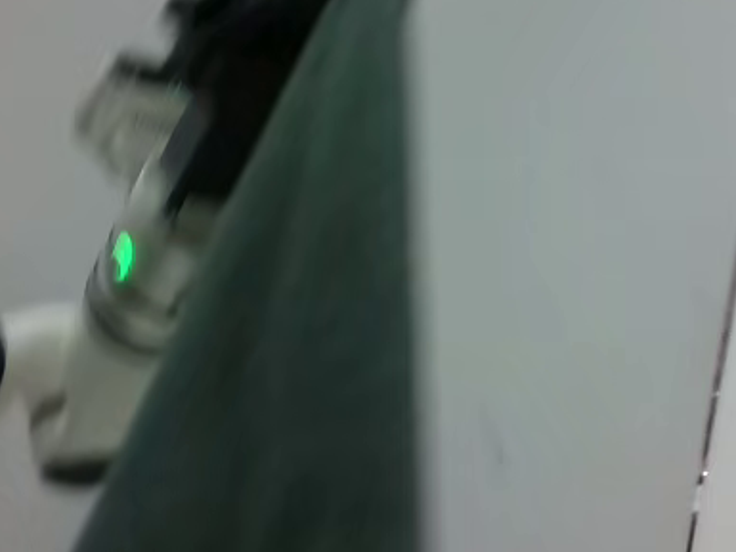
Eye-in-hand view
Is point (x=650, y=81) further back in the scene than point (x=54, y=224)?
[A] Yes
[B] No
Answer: A
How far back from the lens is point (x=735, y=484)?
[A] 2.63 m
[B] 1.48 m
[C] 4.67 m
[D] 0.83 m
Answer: D
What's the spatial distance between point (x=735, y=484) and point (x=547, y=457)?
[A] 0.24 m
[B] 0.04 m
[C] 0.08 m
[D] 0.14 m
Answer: D
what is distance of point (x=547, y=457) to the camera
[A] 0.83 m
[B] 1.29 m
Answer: A
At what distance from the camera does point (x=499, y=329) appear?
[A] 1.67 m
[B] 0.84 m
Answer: B
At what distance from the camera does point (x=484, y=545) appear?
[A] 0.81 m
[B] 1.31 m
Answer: A
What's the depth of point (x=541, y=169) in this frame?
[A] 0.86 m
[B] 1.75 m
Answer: A
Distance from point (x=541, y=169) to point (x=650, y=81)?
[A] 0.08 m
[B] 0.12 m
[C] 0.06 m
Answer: B
